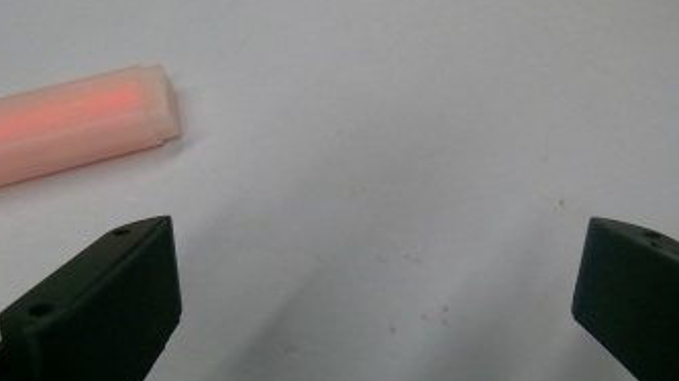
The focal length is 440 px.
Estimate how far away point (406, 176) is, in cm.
13.8
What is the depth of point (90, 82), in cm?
13.8
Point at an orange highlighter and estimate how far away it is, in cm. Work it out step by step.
Pixel: (45, 129)
Edges: (29, 91), (49, 174)
Apparent size = sqrt((49 - 29)**2 + (174 - 91)**2) = 85 px
True size ~ 2.7 cm
Distance from the camera = focal length * true size / apparent size = 440 * 2.7 / 85 = 14.0 cm
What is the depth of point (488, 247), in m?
0.128
